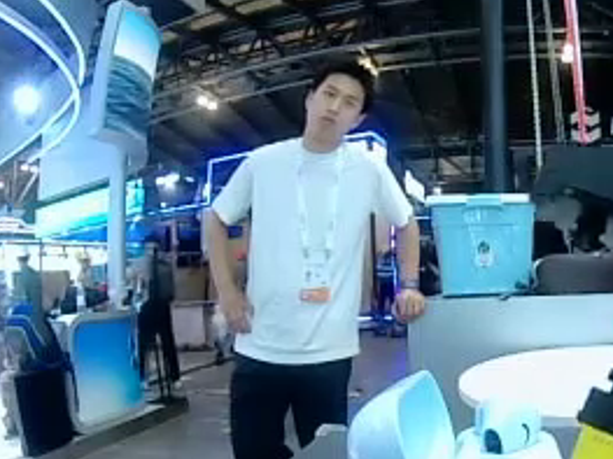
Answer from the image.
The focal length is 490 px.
Need depth of pixel (x=159, y=448) from the camera.
A) 9 feet B) 15 feet
A
Need depth of pixel (x=99, y=387) from the camera.
A) 29 feet B) 16 feet C) 5 feet D) 9 feet
D
Need depth of pixel (x=273, y=108) from the camera.
A) 22 feet B) 14 feet C) 35 feet
A
Need depth of pixel (x=399, y=213) from the camera.
A) 1 foot B) 2 feet C) 5 feet
C
Need depth of pixel (x=131, y=406) from the camera.
A) 5 feet B) 10 feet
B
Need depth of pixel (x=588, y=5) from the camera.
A) 14 feet B) 21 feet
A
Estimate the true distance between pixel (x=131, y=406) and pixel (x=588, y=5).
A) 13 feet B) 18 feet
B
